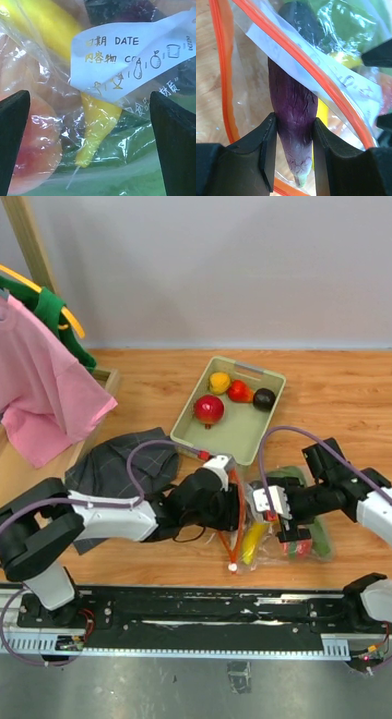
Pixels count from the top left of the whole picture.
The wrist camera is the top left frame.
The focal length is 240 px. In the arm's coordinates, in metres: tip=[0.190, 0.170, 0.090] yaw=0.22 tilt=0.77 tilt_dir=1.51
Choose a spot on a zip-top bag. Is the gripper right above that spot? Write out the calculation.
Zip-top bag: pixel (88, 74)
Spot straight below the gripper: (88, 97)
Offset right in the image ≈ -0.001 m
Offset up in the image ≈ 0.017 m
Image right, in the arm's axes = (cos(yaw), sin(yaw)) = (cos(0.22), sin(0.22)) = (0.976, 0.218)
Image up, in the arm's axes = (-sin(yaw), cos(yaw)) = (-0.218, 0.976)
Move = offset right * image right + offset up * image up = -0.001 * (0.976, 0.218) + 0.017 * (-0.218, 0.976) = (-0.005, 0.016) m
New position = tip + move = (0.190, 0.170) + (-0.005, 0.016) = (0.185, 0.186) m
Distance to move = sqrt((-0.005)^2 + 0.016^2) = 0.017 m
Lined up (within 0.02 m)? 0.017 < 0.02, so yes
